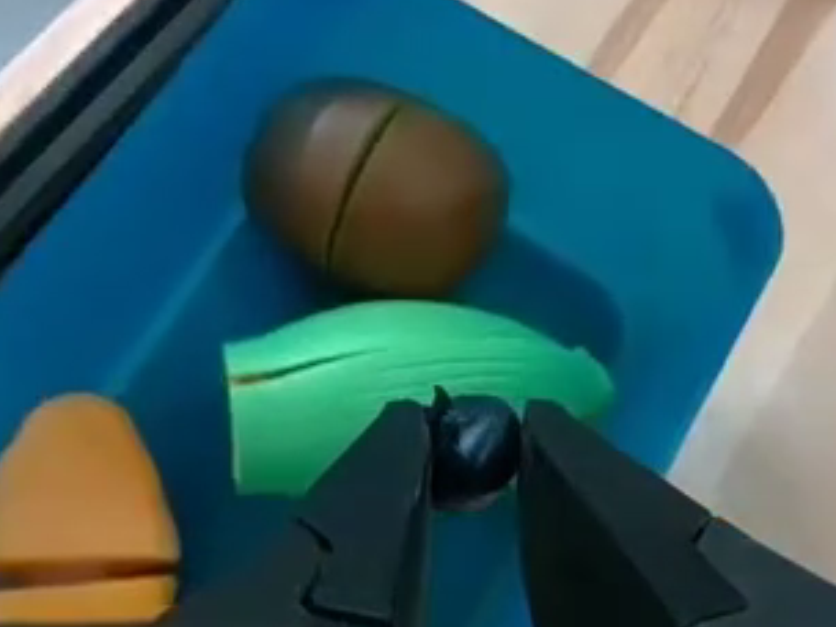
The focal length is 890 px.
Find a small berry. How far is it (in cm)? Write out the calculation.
Location: (477, 444)
Opposite edges: (477, 397), (477, 507)
Size in pixels = 507 − 397 = 110 px
Real size ≈ 1.3 cm
Depth = focal length × real size / size in pixels = 890 × 1.3 / 110 = 10.5 cm
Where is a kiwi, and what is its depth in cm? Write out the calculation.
Location: (375, 185)
Opposite edges: (262, 135), (488, 248)
Size in pixels = √((488 − 262)² + (248 − 135)²) = 253 px
Real size ≈ 6.1 cm
Depth = focal length × real size / size in pixels = 890 × 6.1 / 253 = 21.5 cm
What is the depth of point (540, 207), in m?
0.239
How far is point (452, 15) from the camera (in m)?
0.202
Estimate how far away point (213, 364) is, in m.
0.236
